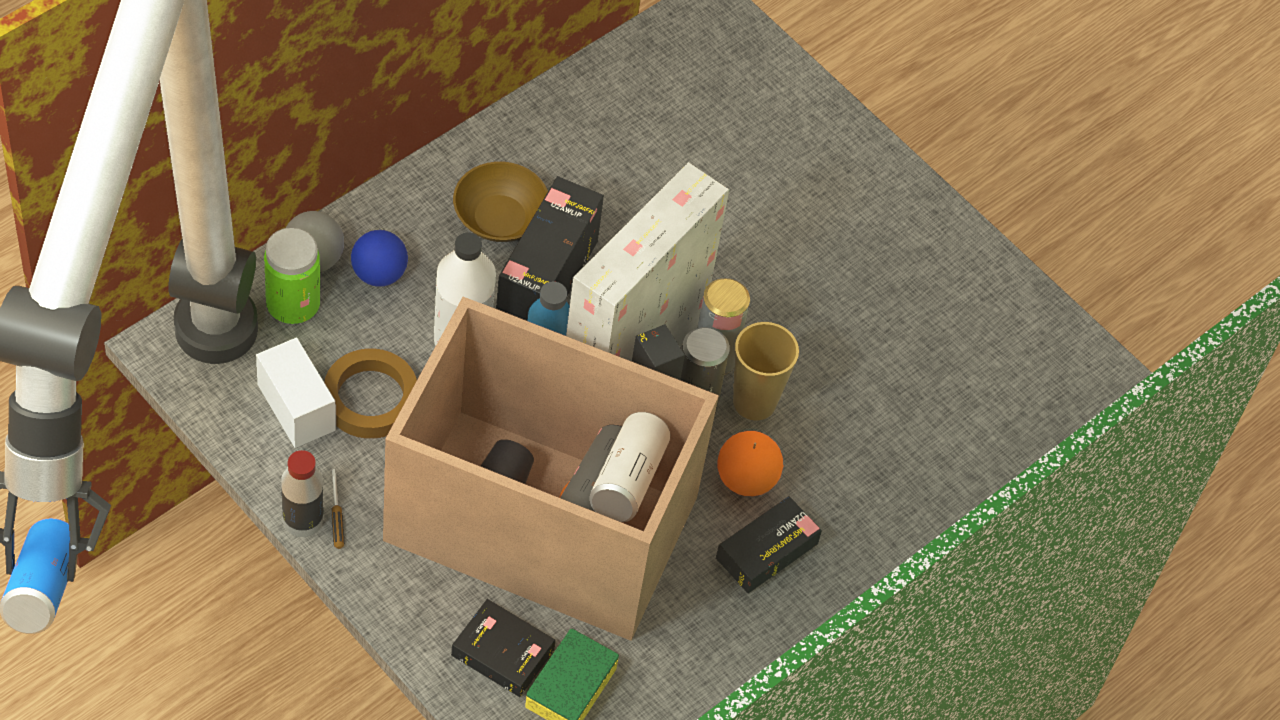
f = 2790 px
(1) Is the can at (630, 467) more distant from the camera than 2 meters?
[a] Yes
[b] No
Solution: a
(2) is the spot at (608, 124) more distant from the lens than the sponge at (572, 678)
[a] Yes
[b] No
Solution: a
(3) Determine whether the spot at (542, 544) or the spot at (870, 179) is closer to the camera.
[a] the spot at (542, 544)
[b] the spot at (870, 179)
Solution: a
(4) Distance, the spot at (711, 271) to the sponge at (572, 678)?
[a] 0.52 meters
[b] 0.36 meters
Solution: a
(5) Say how far the box at (551, 246) is from the spot at (140, 168).
[a] 0.23 meters
[b] 0.49 meters
Solution: b
(6) Estimate the distance between the camera and the box at (551, 246).
[a] 3.24 meters
[b] 5.57 meters
[c] 9.59 meters
Solution: a
(7) does the spot at (711, 271) sit further than 2 meters away from the lens
[a] No
[b] Yes
Solution: b
(8) If I'm looking through this camera, how far away is the spot at (700, 287)?
[a] 1.51 meters
[b] 3.22 meters
[c] 6.87 meters
Solution: b
